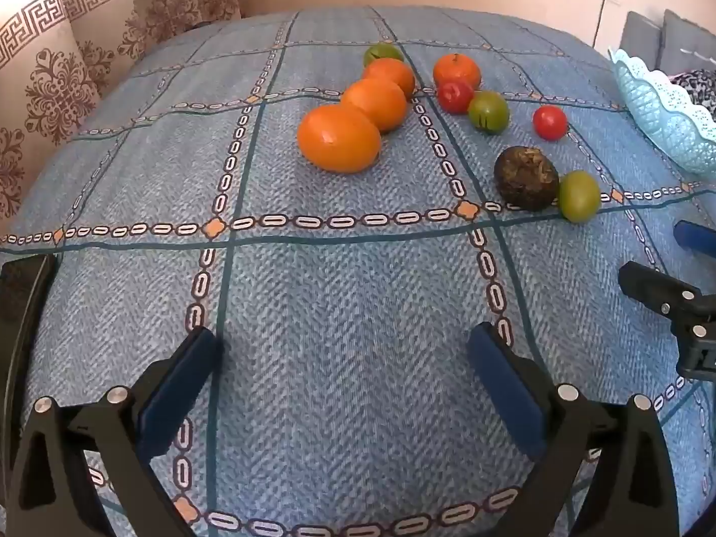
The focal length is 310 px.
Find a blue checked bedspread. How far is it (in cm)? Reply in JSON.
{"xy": [346, 431], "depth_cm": 9.1}
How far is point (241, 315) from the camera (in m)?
0.117
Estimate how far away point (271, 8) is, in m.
0.935
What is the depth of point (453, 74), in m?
0.203
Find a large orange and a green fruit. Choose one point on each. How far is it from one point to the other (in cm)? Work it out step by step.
Large orange: pixel (338, 138), depth ≈ 14.8 cm
Green fruit: pixel (579, 192), depth ≈ 12.7 cm
Difference across the image ≈ 12.9 cm
Depth difference = 14.8 - 12.7 = 2.1 cm
Total distance = √(difference across the image² + depth difference²) = √(12.9² + 2.1²) = 13.1 cm
